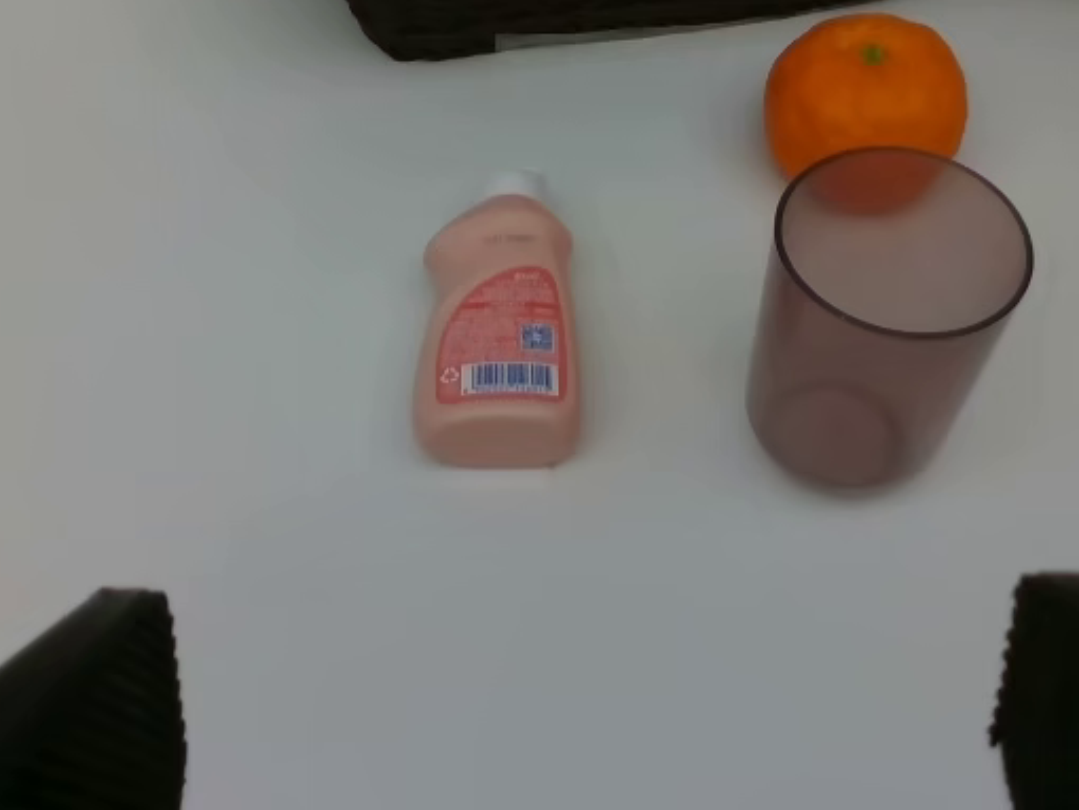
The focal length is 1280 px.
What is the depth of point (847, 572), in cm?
39.8
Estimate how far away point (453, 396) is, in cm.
40.1
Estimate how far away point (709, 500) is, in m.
0.413
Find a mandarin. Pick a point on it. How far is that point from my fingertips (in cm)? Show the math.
Where the fingertips would meet: at (588, 623), depth ≈ 12.4 cm
Mandarin: at (864, 89), depth ≈ 45.8 cm
Ahead = object depth − fingertip depth = 45.8 − 12.4 = 33.4 cm
Right of the fingertips ≈ 10.7 cm
Down from the fingertips ≈ -10.9 cm
Total distance = √(ahead² + right² + down²) = √(33.4² + 10.7² + (-10.9)²) = 36.7 cm
